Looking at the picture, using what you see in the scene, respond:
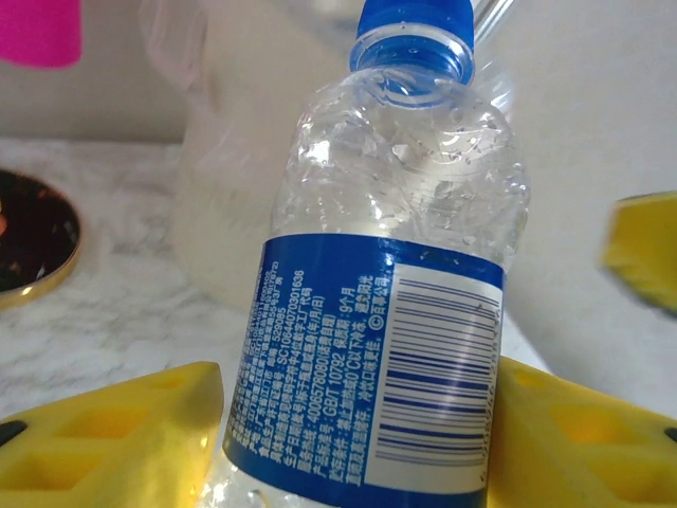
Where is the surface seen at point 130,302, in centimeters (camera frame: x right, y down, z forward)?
(-20.3, 4.9, 40.4)

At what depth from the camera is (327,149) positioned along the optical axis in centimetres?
8.1

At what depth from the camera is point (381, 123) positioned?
0.081 meters

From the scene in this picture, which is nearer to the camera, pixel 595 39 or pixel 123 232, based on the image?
pixel 123 232

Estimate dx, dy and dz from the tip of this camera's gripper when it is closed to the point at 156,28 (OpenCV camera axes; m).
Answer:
(-0.133, -0.193, 0.203)

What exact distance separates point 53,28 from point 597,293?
757mm

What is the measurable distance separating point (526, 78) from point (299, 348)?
76.0cm

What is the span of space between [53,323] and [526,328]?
2.313ft

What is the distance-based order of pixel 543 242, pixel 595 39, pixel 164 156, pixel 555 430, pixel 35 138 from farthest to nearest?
pixel 543 242 > pixel 595 39 > pixel 164 156 > pixel 35 138 > pixel 555 430

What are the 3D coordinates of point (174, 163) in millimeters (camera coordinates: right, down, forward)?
(-217, -118, 548)

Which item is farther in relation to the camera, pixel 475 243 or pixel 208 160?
pixel 208 160

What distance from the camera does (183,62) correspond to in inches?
11.32

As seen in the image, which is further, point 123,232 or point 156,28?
point 123,232

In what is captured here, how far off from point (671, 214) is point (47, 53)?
17.09 inches

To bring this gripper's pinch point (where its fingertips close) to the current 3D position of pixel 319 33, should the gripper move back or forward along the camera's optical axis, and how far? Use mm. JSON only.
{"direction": "forward", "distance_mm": 150}

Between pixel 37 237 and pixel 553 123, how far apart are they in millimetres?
715

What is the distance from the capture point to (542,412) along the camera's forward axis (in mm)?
69

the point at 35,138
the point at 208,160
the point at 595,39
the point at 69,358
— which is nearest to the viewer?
the point at 208,160

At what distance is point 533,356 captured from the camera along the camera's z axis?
2.167ft

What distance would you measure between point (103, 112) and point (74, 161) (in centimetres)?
7.6

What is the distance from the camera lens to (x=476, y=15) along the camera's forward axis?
0.703m

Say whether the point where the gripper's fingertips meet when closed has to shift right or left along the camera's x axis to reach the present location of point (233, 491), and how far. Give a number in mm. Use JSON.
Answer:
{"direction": "left", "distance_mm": 19}

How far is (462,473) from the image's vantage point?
66 mm

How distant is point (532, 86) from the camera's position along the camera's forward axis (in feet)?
2.233

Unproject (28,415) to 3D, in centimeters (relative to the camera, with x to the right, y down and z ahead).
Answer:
(-5.1, 2.7, 6.7)

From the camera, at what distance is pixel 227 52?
0.872 ft

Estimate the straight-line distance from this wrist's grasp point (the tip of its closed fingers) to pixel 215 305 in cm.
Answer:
37.6
